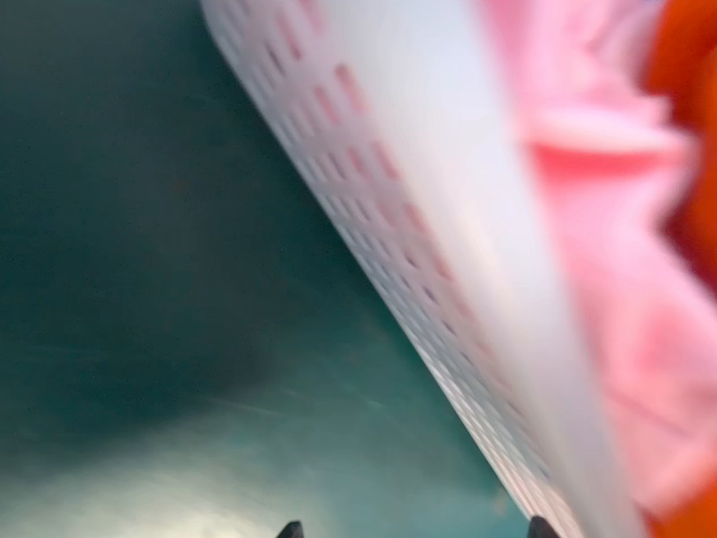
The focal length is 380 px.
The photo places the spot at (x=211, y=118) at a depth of 12.1 cm.
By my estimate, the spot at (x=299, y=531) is 8.6 cm from the camera.
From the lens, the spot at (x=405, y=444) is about 16.5 cm away.
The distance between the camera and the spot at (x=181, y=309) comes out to 11.9 cm.
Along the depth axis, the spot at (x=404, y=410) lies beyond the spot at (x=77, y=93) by 5.6 cm.
